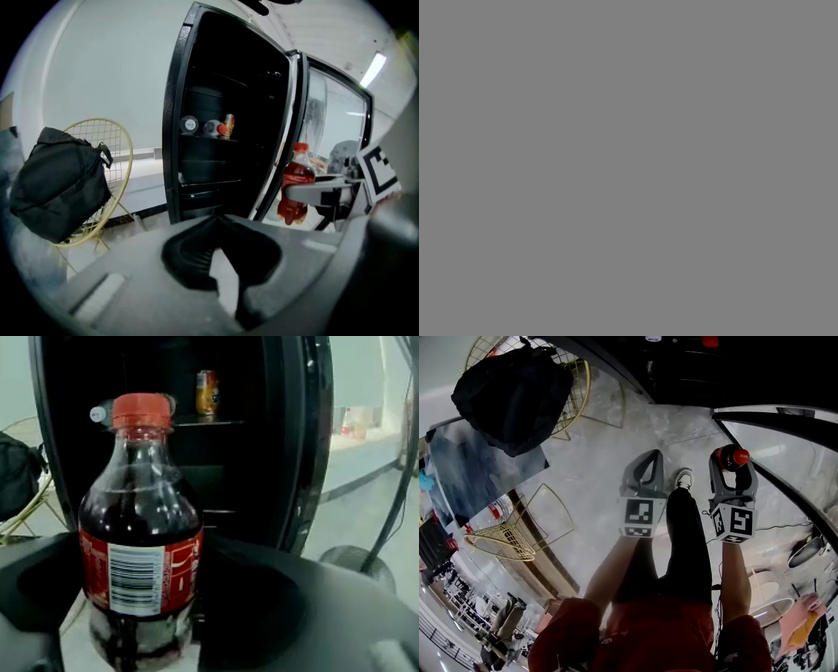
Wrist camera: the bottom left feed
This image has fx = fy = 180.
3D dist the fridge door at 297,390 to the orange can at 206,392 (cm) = 29.6
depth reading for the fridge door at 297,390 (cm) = 15.0
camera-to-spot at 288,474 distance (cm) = 19.6
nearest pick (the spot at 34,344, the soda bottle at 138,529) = soda bottle at 138,529
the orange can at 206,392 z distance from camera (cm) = 38.1
